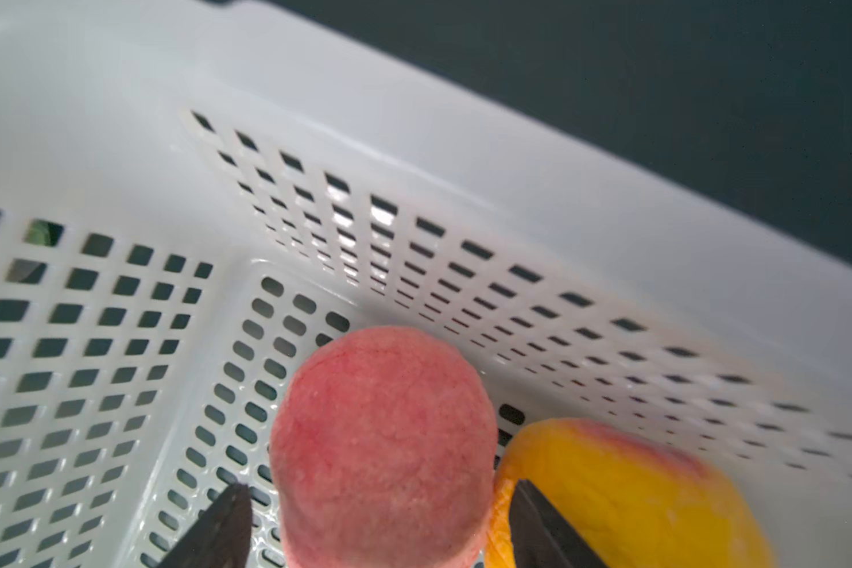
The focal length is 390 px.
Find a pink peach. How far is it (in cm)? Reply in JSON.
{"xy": [382, 474], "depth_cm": 8.8}
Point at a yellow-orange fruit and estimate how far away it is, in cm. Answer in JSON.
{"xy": [645, 516], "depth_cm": 8.9}
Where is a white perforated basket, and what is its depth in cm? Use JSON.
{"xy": [47, 99], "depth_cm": 8.2}
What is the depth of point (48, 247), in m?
0.10
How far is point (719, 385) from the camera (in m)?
0.08
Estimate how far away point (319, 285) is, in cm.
16.2
